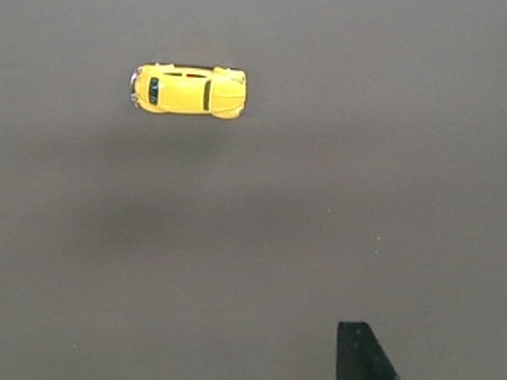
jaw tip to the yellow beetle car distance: 412mm
